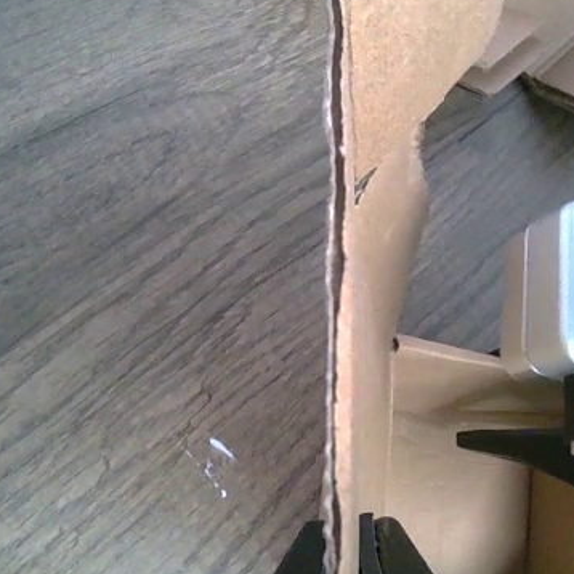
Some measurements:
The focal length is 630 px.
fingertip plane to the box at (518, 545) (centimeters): 13.5
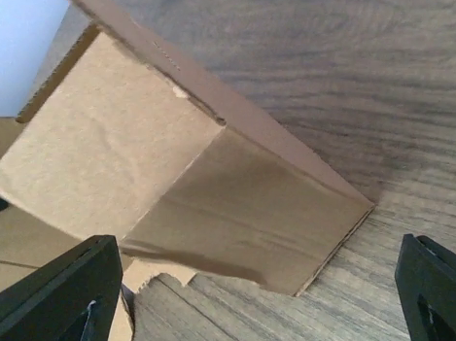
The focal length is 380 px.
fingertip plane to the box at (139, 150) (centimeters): 2.1
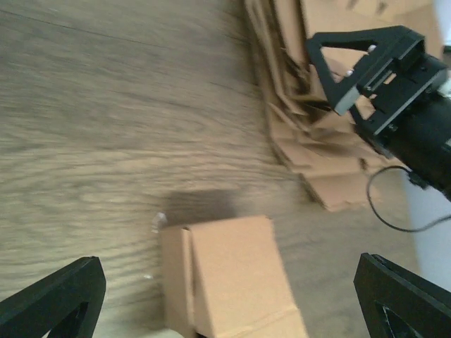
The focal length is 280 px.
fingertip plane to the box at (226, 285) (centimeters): 11.4
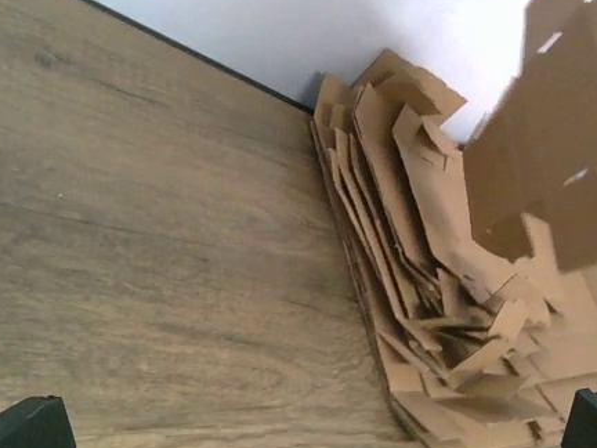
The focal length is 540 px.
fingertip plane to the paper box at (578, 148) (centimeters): 27.6
